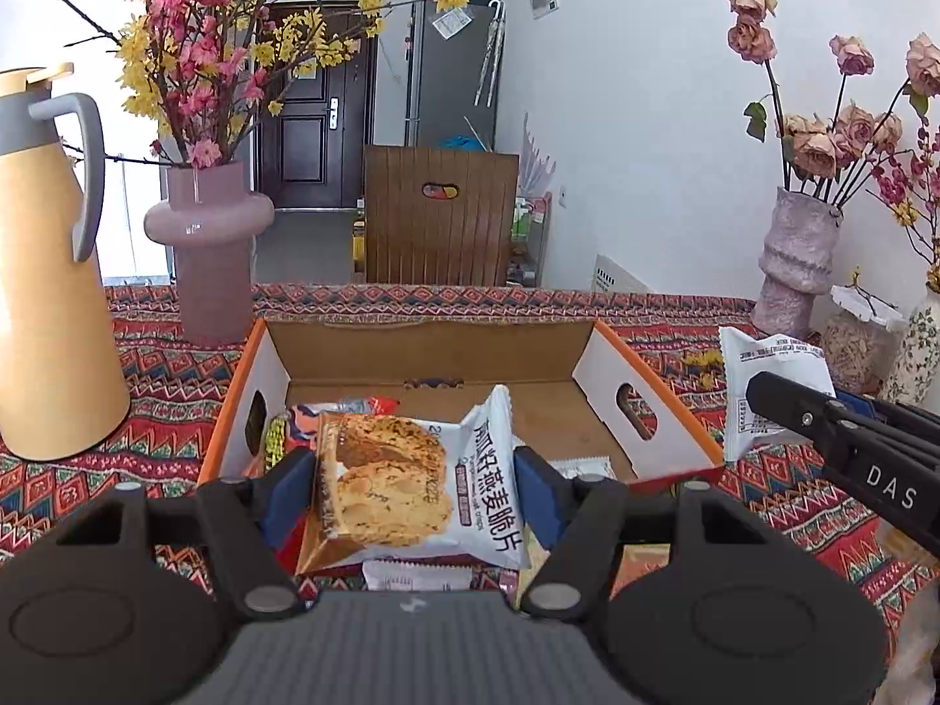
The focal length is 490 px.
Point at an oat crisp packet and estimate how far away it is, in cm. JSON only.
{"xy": [400, 486], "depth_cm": 13.6}
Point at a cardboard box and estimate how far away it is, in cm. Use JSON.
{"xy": [567, 374], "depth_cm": 48.1}
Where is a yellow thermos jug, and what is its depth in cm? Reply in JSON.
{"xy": [24, 265], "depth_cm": 26.0}
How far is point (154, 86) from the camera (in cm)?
35.9
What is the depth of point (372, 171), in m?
1.170
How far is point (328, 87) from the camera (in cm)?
417.0
